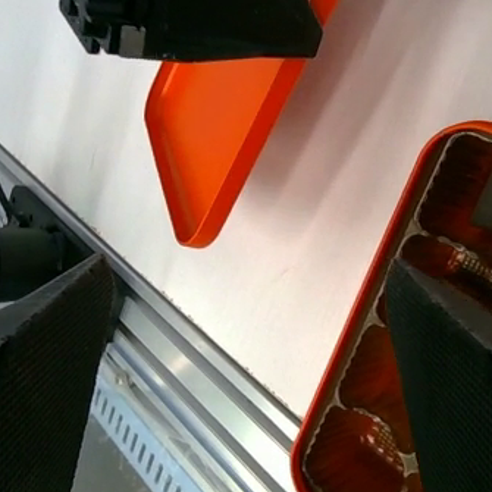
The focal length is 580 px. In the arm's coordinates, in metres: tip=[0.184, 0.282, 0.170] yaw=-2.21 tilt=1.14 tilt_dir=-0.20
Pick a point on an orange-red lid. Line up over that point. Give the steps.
Orange-red lid: pixel (212, 113)
Going straight down, the gripper lands at: (449, 270)
Error right in the image ~ -0.134 m
Error up in the image ~ 0.086 m
Image right, in the arm's axes = (cos(yaw), sin(yaw)) = (cos(-2.21), sin(-2.21)) = (-0.597, -0.803)
Image up, in the arm's axes = (-sin(yaw), cos(yaw)) = (0.803, -0.597)
Move = error right * image right + error up * image up = -0.134 * (-0.597, -0.803) + 0.086 * (0.803, -0.597) = (0.149, 0.056) m
New position = tip + move = (0.184, 0.282) + (0.149, 0.056) = (0.333, 0.338) m
Distance to move = sqrt(0.149**2 + 0.056**2) = 0.159 m
Lined up to begin with (within 0.02 m)? 0.159 >= 0.02, so no
